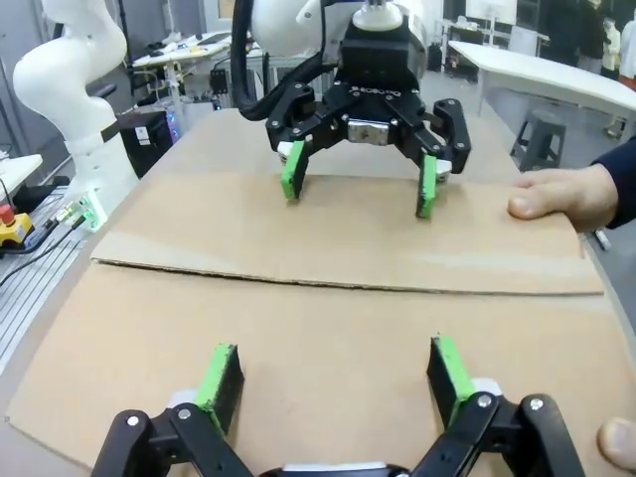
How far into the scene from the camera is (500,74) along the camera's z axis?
1103mm

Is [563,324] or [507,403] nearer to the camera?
[507,403]

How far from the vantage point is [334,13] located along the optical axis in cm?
28.4

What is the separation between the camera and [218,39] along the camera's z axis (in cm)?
209.9

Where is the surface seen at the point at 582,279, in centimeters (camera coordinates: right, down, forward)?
(17.4, 2.1, 19.2)

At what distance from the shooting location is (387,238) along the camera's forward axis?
0.229m

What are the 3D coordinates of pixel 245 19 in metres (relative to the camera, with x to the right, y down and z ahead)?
(-0.079, -0.248, 0.330)

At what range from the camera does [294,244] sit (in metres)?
0.228

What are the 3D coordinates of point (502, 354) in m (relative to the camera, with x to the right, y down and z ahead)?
(0.094, 0.054, 0.161)

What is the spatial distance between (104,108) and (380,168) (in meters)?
0.501

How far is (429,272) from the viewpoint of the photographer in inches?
8.13

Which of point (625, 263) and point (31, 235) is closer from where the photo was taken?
point (31, 235)

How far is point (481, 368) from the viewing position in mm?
157

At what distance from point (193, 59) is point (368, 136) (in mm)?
1931

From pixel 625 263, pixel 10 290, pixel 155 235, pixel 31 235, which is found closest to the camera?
pixel 155 235

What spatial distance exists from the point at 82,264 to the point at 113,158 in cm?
31.1

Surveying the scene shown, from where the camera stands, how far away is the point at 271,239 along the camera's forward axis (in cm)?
23.4

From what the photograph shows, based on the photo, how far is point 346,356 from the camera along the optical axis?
169 mm

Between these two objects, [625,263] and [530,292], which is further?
[625,263]

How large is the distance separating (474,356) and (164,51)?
2.519m

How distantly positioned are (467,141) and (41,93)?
0.617 m

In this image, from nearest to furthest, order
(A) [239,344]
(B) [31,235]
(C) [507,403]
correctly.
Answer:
(C) [507,403]
(A) [239,344]
(B) [31,235]

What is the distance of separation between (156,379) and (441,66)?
5.163m
